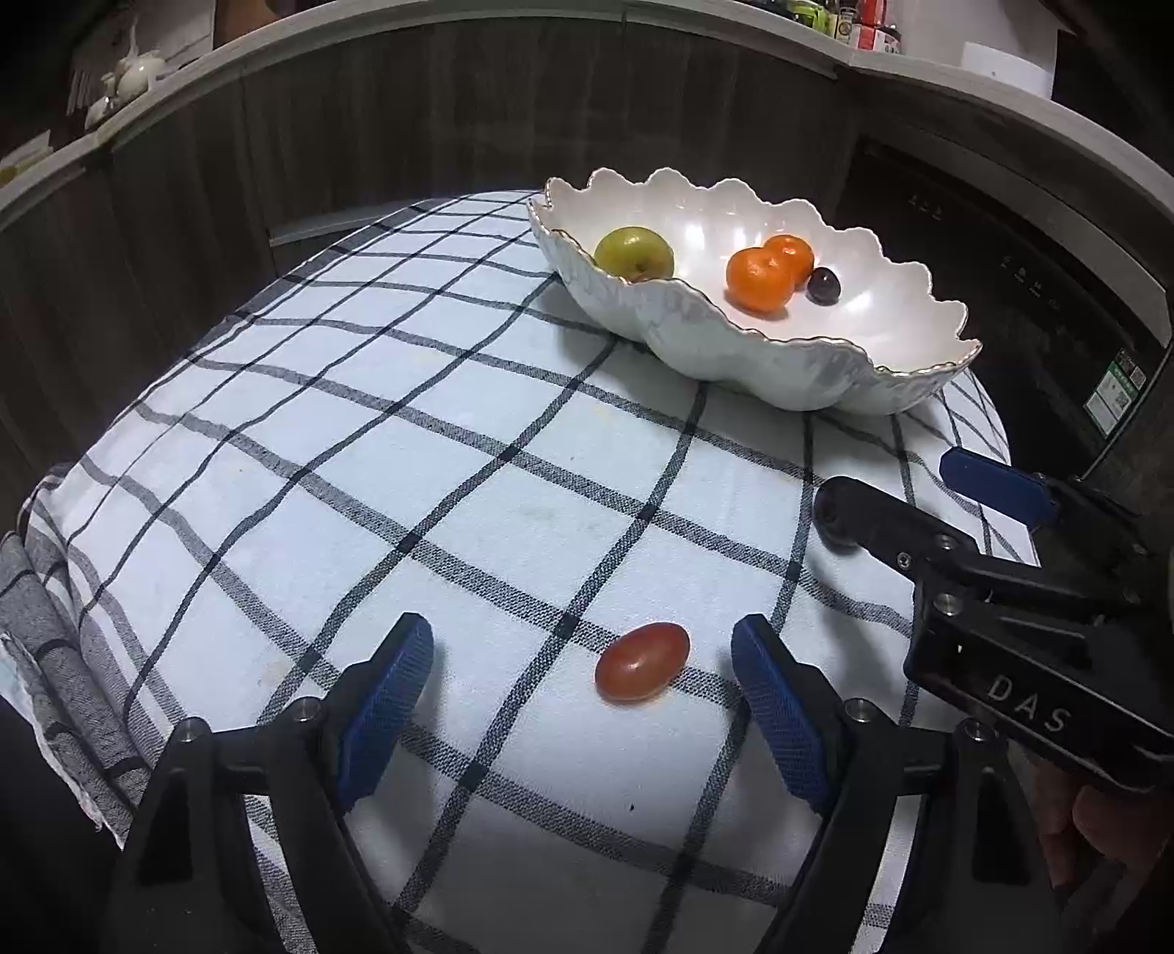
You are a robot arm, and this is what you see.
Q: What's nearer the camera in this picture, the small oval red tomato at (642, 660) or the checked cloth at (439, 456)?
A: The small oval red tomato.
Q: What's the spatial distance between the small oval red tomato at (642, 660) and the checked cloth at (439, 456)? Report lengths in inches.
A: 4 in.
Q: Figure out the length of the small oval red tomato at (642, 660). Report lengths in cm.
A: 3 cm.
